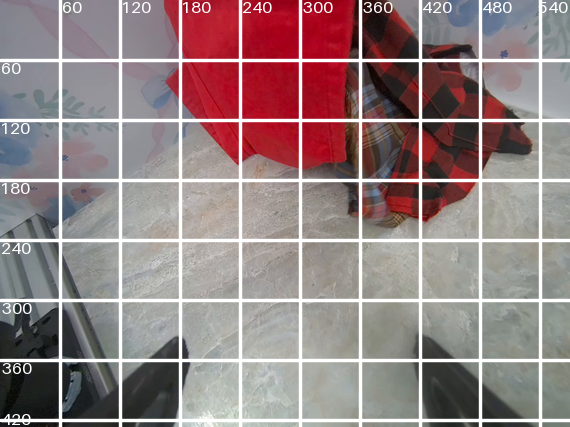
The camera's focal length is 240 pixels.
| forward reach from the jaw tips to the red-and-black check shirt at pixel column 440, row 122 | 30.0 cm. |
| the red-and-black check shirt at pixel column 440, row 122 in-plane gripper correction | 20.3 cm to the right, 4.2 cm up. |
